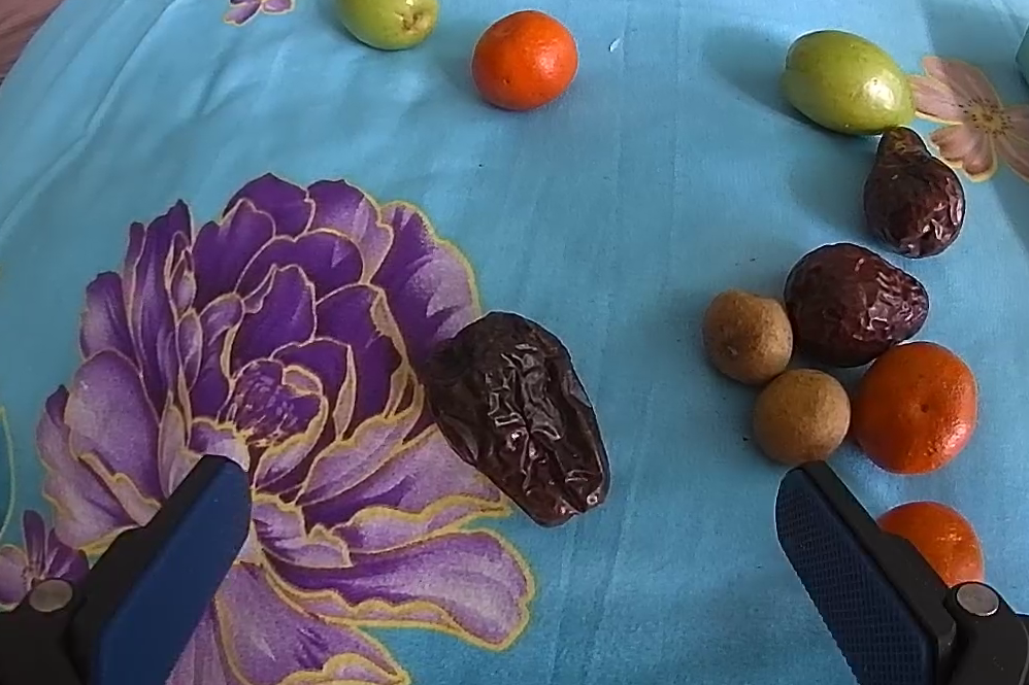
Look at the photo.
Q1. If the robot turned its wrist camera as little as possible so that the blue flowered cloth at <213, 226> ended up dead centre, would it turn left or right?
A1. Left

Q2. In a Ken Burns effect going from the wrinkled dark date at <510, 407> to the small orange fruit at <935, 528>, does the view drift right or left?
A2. Right

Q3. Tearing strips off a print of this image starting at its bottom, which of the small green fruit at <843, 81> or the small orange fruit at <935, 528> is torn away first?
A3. The small orange fruit

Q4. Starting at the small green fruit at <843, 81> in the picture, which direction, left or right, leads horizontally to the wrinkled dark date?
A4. Left

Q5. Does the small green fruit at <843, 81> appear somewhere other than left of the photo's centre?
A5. Yes

